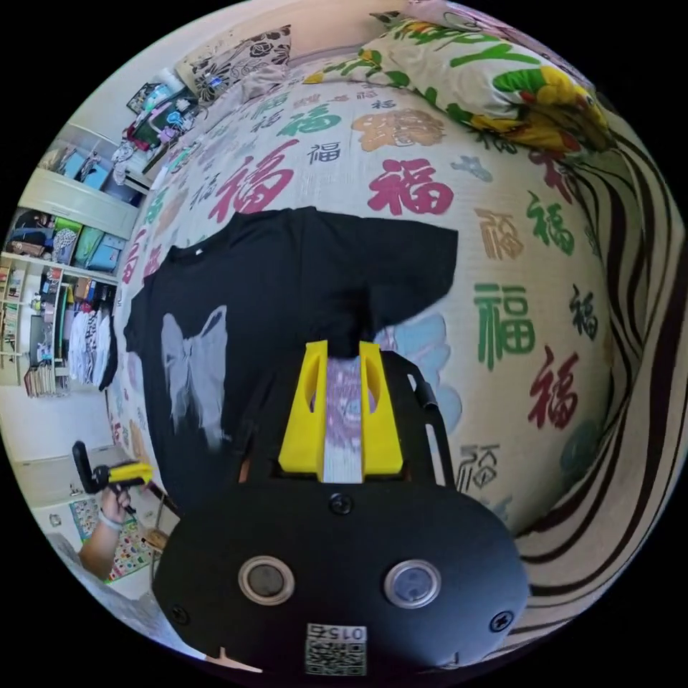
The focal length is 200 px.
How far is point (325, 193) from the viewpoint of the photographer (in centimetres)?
23.4

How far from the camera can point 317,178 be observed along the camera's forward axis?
23.8cm

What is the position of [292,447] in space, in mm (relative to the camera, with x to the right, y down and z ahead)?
(-17, 34, 63)

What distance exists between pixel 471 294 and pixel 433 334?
66mm

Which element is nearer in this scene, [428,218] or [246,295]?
[428,218]

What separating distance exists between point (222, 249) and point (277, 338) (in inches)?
7.52

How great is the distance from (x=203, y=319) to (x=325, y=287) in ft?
0.684

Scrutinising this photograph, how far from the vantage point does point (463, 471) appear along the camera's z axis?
18.9 cm

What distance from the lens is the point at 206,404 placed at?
27.2 cm

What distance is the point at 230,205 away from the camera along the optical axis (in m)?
0.278

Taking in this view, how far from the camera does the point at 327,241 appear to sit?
0.230 meters

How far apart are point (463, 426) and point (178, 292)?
0.494 m

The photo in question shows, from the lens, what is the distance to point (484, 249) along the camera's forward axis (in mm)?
190

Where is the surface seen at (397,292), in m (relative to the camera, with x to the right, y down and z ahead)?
(0.060, -0.060, 0.211)

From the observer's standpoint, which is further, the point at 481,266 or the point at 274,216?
the point at 274,216

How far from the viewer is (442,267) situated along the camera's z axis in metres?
0.200

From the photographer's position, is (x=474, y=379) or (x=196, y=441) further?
(x=196, y=441)

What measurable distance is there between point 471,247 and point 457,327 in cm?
10.0

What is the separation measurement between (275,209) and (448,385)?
0.330m

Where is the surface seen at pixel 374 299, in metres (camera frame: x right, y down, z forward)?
(0.035, -0.053, 0.215)

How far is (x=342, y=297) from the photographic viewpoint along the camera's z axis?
227mm
